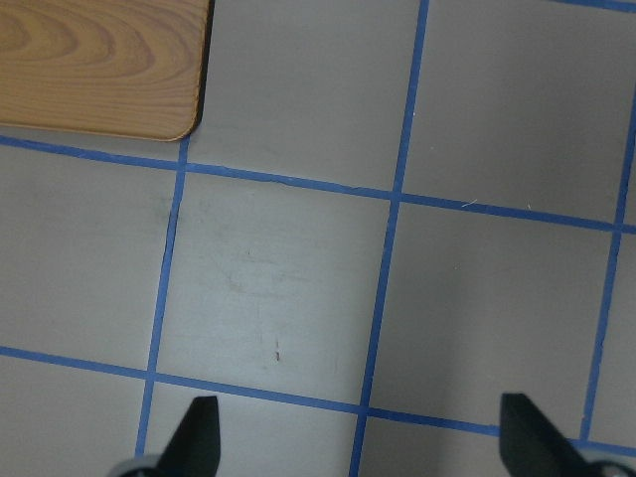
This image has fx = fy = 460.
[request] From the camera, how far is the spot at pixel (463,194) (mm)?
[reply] Measured from the camera, the spot at pixel (463,194) is 504mm away.
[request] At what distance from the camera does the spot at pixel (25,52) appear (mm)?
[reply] The spot at pixel (25,52) has a depth from the camera of 522mm.
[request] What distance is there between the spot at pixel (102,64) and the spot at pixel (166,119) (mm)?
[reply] distance from the spot at pixel (102,64) to the spot at pixel (166,119) is roughly 98mm
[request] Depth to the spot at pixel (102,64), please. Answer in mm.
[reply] The picture puts the spot at pixel (102,64) at a depth of 518mm.
